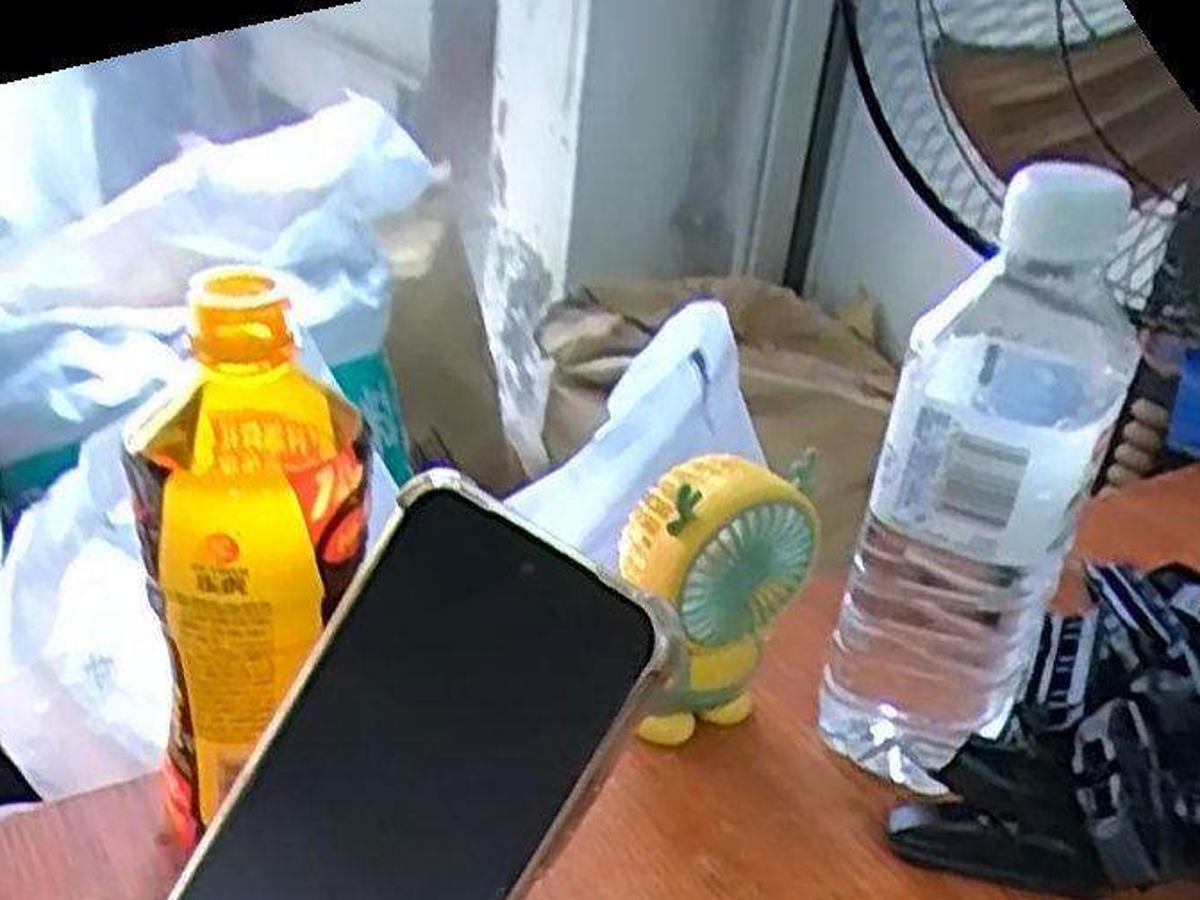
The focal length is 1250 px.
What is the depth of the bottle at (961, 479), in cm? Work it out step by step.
Opposite edges: (1089, 163), (873, 774)
True size ≈ 21.8 cm
Size in the image = √((1089 - 873)² + (774 - 163)²) = 648 px
Distance = focal length · true size / size in the image = 1250 · 21.8 / 648 = 42.1 cm
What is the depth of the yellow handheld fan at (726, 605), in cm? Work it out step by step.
Opposite edges: (760, 464), (642, 739)
True size ≈ 11.0 cm
Size in the image = √((760 - 642)² + (739 - 464)²) = 299 px
Distance = focal length · true size / size in the image = 1250 · 11.0 / 299 = 46.0 cm
